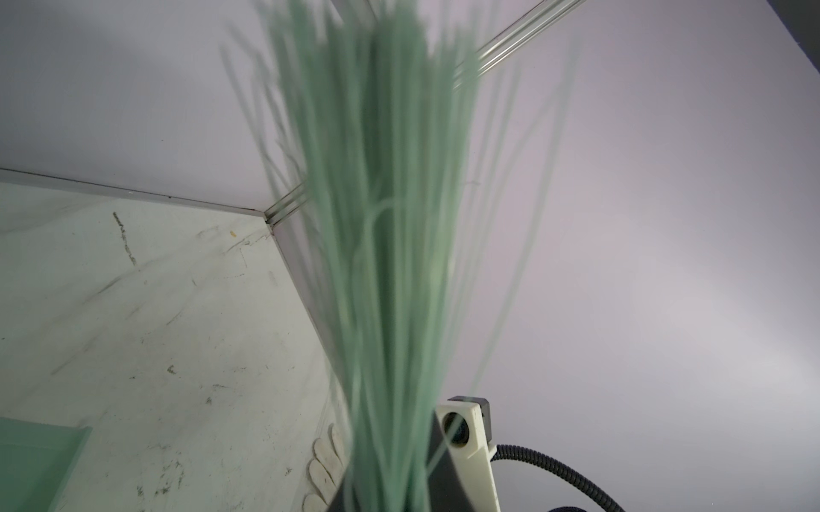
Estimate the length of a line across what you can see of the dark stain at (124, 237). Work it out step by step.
True span ≈ 7.1 cm
Opposite edges: (115, 211), (134, 266)
Span in the image = √((134 − 115)² + (266 − 211)²) = 58 px
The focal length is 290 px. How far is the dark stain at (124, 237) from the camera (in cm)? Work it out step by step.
Depth = focal length × true span / span in the image = 290 × 7.1 / 58 = 35.5 cm
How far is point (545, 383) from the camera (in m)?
0.574
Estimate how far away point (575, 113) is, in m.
0.539
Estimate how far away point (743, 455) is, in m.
0.493
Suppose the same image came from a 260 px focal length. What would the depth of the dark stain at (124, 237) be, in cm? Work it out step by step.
Depth = focal length × true span / span in the image = 260 × 7.1 / 58 = 31.8 cm
